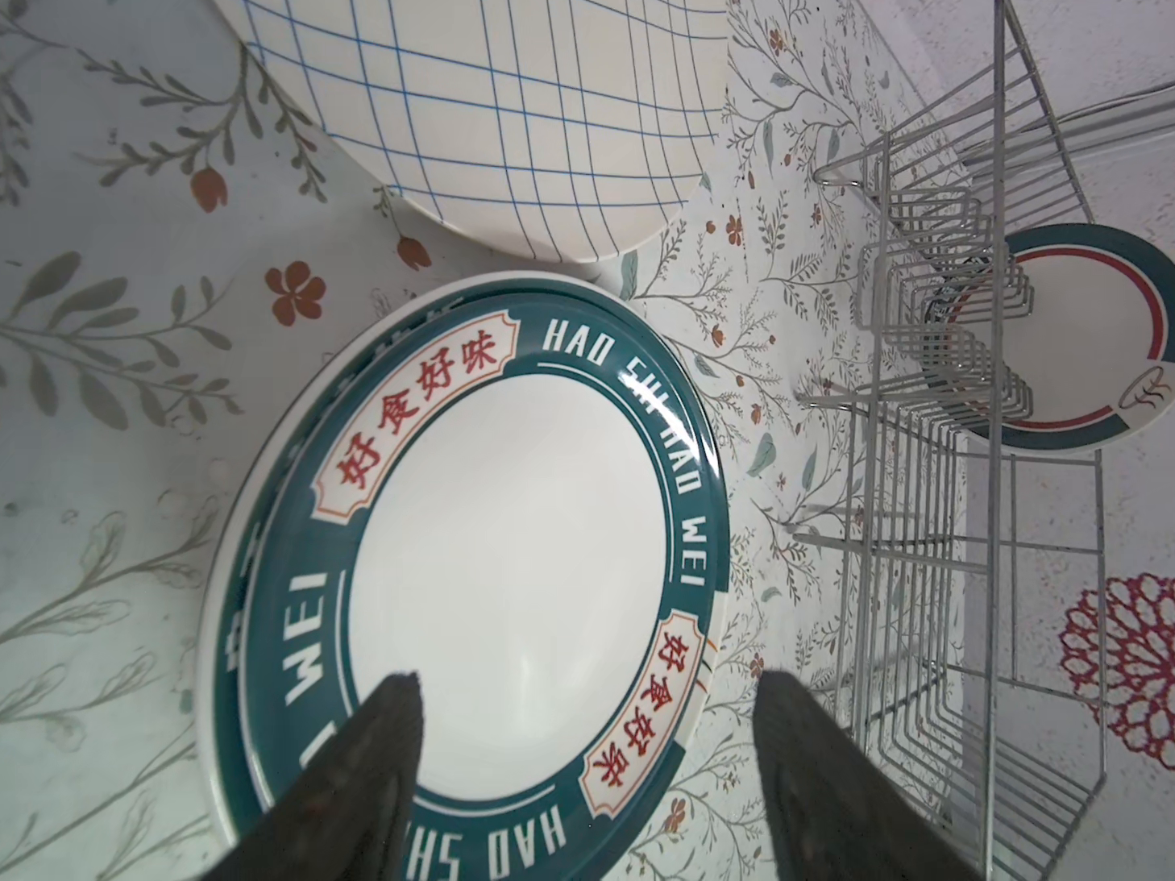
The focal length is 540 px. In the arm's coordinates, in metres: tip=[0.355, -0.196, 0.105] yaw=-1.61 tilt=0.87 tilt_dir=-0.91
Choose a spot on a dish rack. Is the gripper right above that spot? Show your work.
Dish rack: pixel (991, 771)
Where the gripper would land: (391, 584)
Offset right in the picture: about 0.225 m
Offset up in the picture: about -0.099 m
Picture right, in the arm's axes = (cos(yaw), sin(yaw)) = (cos(-1.61), sin(-1.61)) = (-0.039, -0.999)
Picture up, in the arm's axes = (-sin(yaw), cos(yaw)) = (0.999, -0.039)
Move = offset right * picture right + offset up * picture up = 0.225 * (-0.039, -0.999) + (-0.099) * (0.999, -0.039) = (-0.108, -0.221) m
Goal = tip + move = (0.355, -0.196) + (-0.108, -0.221) = (0.247, -0.417) m
Distance to move = sqrt((-0.108)^2 + (-0.221)^2) = 0.246 m
Lined up (within 0.02 m)? 0.246 >= 0.02, so no
